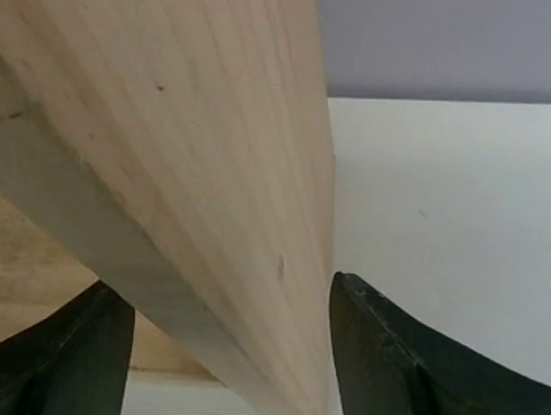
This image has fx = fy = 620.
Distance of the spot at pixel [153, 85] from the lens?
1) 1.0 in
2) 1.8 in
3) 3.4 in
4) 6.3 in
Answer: 3
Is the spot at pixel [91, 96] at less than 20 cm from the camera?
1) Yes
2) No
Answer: 1
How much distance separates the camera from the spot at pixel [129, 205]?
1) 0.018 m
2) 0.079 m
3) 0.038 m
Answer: 2
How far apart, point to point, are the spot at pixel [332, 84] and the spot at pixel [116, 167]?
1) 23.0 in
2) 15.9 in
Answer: 2
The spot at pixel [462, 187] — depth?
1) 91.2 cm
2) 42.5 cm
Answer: 2
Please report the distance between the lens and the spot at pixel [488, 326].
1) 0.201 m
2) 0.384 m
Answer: 2
